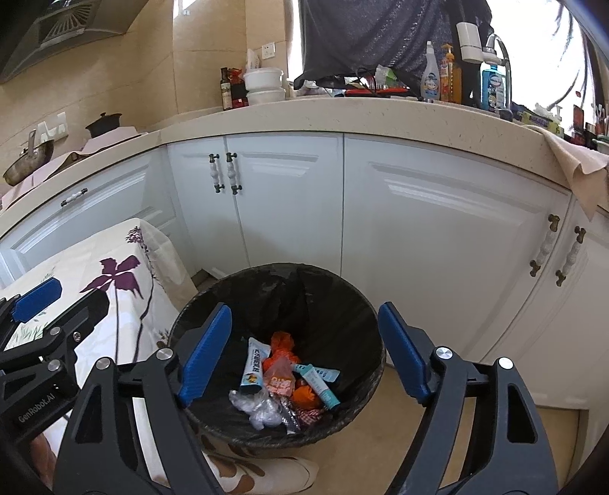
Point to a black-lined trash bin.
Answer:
(213, 297)

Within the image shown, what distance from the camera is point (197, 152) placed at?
0.645 meters

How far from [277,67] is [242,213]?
0.807m

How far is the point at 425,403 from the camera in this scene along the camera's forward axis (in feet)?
0.190

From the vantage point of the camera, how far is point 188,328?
28.3 centimetres

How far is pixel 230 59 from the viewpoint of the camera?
0.861 meters

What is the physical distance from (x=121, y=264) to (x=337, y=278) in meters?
0.332

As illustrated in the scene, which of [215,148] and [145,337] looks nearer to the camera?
[145,337]

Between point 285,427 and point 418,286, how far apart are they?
1.200 feet

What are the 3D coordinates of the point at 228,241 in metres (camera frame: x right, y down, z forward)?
(-0.264, -0.016, 0.786)

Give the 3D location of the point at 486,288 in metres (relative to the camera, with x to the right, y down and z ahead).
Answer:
(0.352, 0.084, 0.350)

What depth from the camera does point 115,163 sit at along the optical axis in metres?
0.590

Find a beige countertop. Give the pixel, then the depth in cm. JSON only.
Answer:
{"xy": [343, 118], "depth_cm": 34.3}

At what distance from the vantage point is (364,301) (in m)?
0.295

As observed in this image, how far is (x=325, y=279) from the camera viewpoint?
13.68 inches

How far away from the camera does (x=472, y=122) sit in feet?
0.744

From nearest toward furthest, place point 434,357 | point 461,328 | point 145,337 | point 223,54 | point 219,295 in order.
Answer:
point 434,357
point 145,337
point 219,295
point 461,328
point 223,54

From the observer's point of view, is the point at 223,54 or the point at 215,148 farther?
the point at 223,54

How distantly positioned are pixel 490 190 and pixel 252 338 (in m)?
0.472
